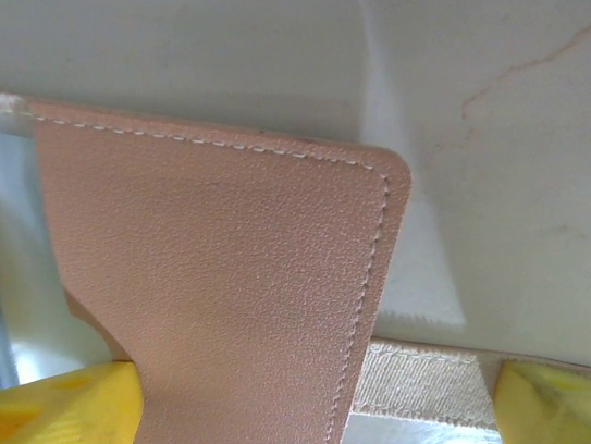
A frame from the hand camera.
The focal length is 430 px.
Input: How distant is the surface at (x=212, y=232) from the surface at (x=515, y=75)? (in cm) Answer in JSON.
Output: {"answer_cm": 5.4}
Input: How distant is the surface at (x=553, y=293) from the surface at (x=417, y=395)? (in cm) Answer in JSON.
Output: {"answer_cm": 3.6}
Input: How distant is the surface at (x=238, y=212) from the surface at (x=28, y=232)? (in cm) Answer in JSON.
Output: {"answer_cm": 4.0}
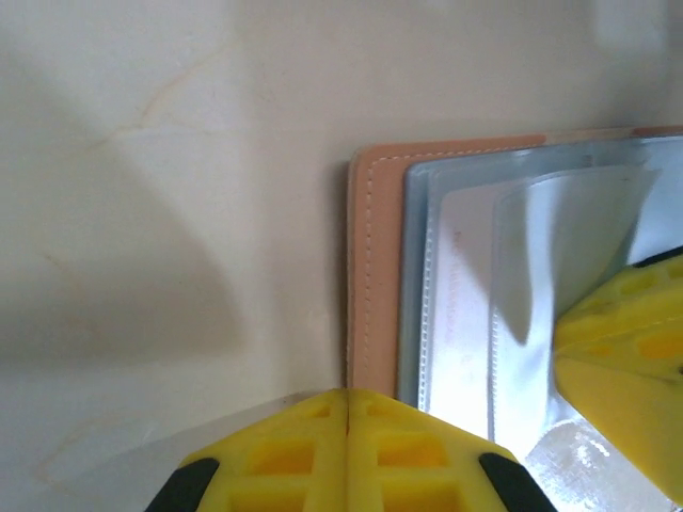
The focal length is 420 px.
Input: How distant is the surface at (x=111, y=325) from the surface at (x=266, y=443)? (in cm) Answer in JSON.
Output: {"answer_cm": 3.4}
Input: How distant is the surface at (x=159, y=287) from the surface at (x=479, y=158)? (in cm) Answer in JSON.
Output: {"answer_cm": 7.3}
Input: How distant is the surface at (x=20, y=170) from the surface at (x=647, y=194)? (in cm) Answer in JSON.
Output: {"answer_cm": 16.7}
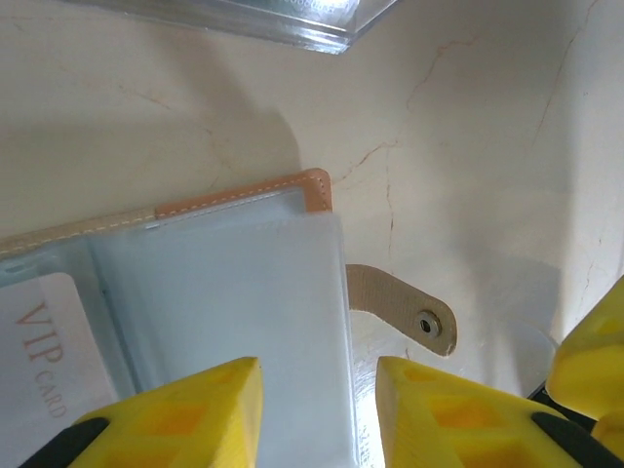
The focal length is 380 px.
Input: How distant is the surface at (x=425, y=190) from the surface at (x=548, y=86)? (in cm) Answer in JSON.
Output: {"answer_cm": 11.5}
Input: How distant is the surface at (x=589, y=118) from the surface at (x=161, y=233)? (in cm) Answer in JSON.
Output: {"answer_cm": 29.1}
Input: How distant is the surface at (x=553, y=110) from the surface at (x=76, y=302)? (in cm) Answer in JSON.
Output: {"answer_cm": 26.1}
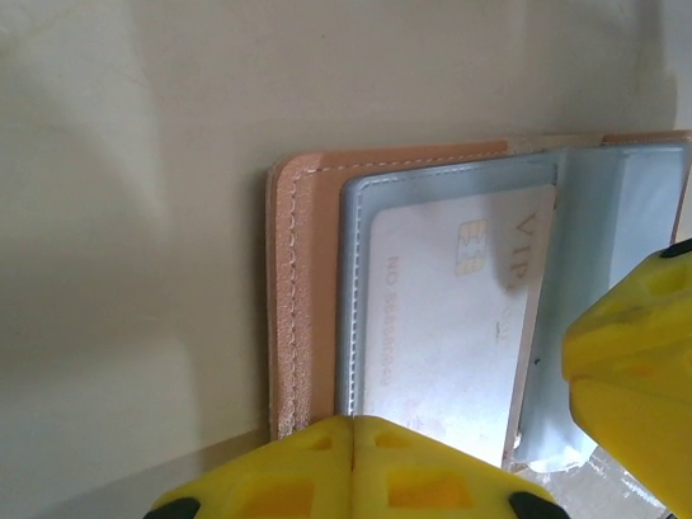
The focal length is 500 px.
Input: How distant is the surface at (x=640, y=185) from the surface at (x=596, y=122)? (in cm) Answer in JSON.
Output: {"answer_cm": 2.1}
Input: How distant is the surface at (x=145, y=329) from the surface at (x=503, y=171)? (in cm) Answer in JSON.
Output: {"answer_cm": 7.3}
Input: How distant is the surface at (x=108, y=111) from the surface at (x=139, y=268)? (in cm) Answer in JSON.
Output: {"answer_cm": 2.2}
